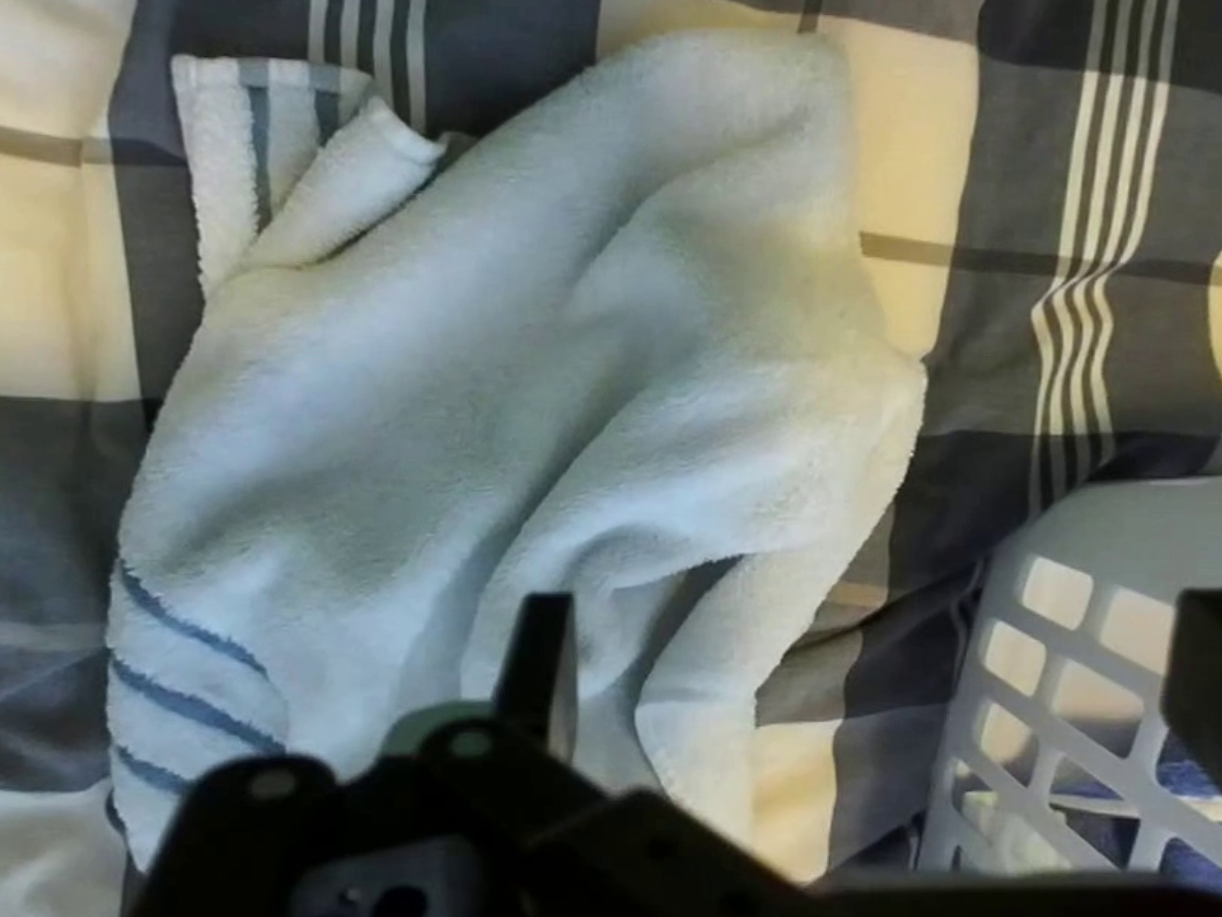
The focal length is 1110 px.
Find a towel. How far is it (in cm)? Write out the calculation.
Pixel: (546, 380)
Edge pixels: (146, 457), (915, 432)
Size in pixels = sqrt((915 - 146)^2 + (457 - 432)^2) = 769 px
True size ≈ 25.2 cm
Distance from the camera = focal length * true size / size in pixels = 1110 * 25.2 / 769 = 36.4 cm
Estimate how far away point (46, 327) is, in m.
0.34
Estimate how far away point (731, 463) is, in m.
0.35
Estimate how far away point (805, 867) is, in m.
0.47
